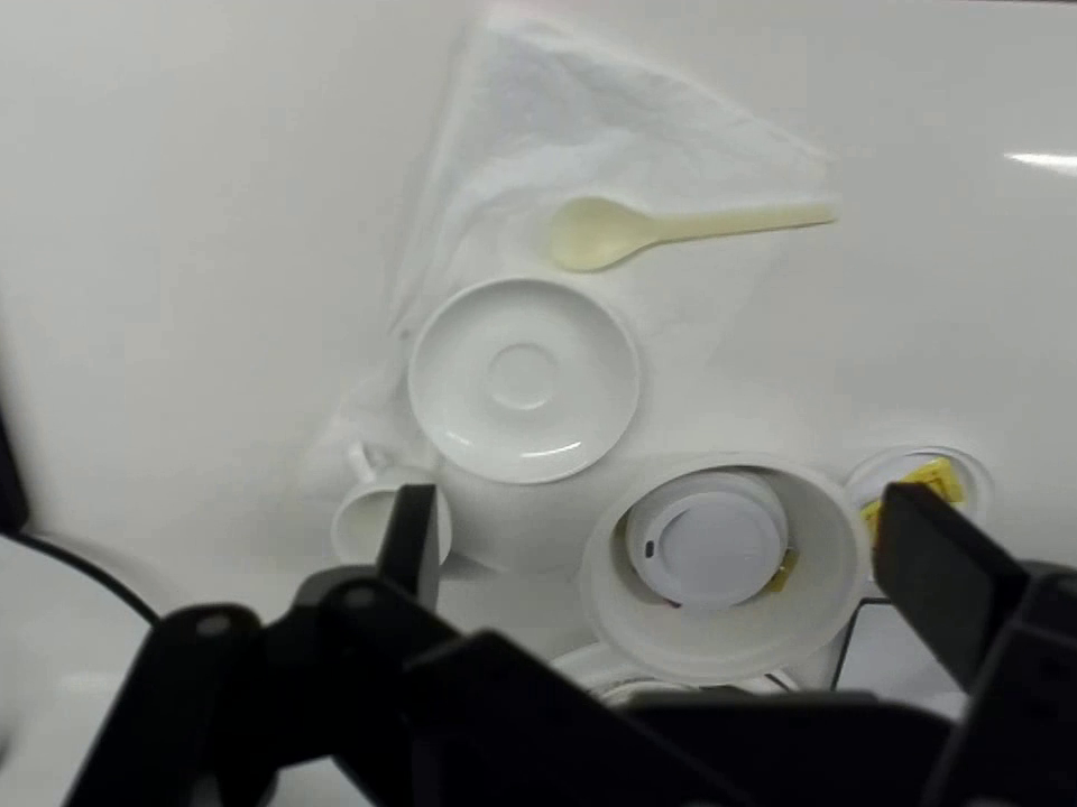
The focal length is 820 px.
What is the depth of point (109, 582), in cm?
49.4
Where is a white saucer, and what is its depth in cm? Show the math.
Pixel: (524, 373)
Edges: (407, 380), (640, 380)
Span in the image = 640 - 407 = 233 px
True span ≈ 12.2 cm
Distance from the camera = focal length · true span / span in the image = 820 · 12.2 / 233 = 42.9 cm
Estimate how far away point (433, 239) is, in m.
0.407
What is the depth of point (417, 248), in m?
0.409
